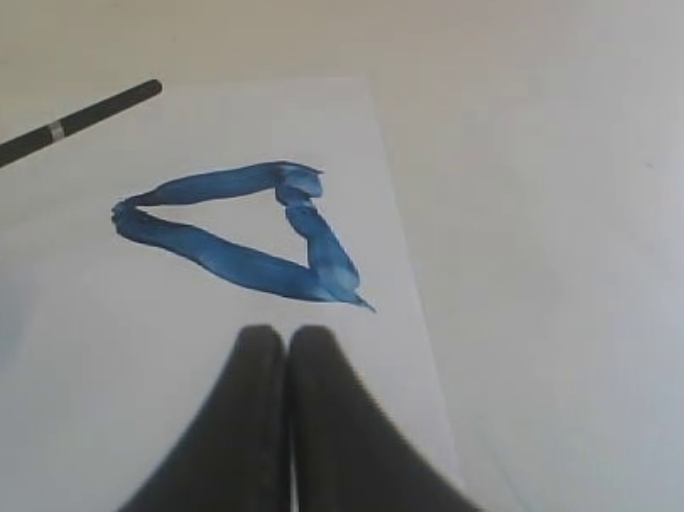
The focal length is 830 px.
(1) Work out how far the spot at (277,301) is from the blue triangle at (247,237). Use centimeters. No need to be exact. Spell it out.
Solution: Four centimetres.
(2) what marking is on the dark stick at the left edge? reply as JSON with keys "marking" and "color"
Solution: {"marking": "band", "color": "silver"}
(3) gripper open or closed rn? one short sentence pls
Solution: The gripper is closed.
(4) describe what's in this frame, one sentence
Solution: A sheet of white paper with a rough blue triangle painted on it lies on a pale surface, with dark gripper fingers at the bottom of the view.
